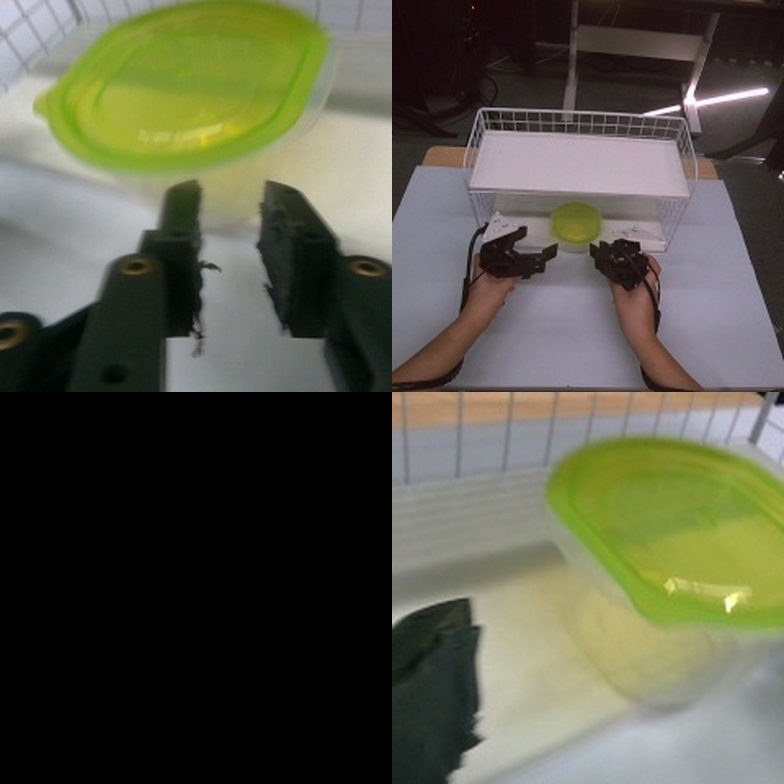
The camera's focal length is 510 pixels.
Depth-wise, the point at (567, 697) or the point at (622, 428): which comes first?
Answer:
The point at (567, 697).
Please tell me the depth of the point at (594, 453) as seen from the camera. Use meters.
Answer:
0.193 m.
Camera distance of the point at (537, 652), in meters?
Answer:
0.193 m.
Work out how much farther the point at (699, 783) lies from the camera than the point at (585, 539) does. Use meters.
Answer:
0.031 m.
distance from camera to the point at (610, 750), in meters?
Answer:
0.184 m.
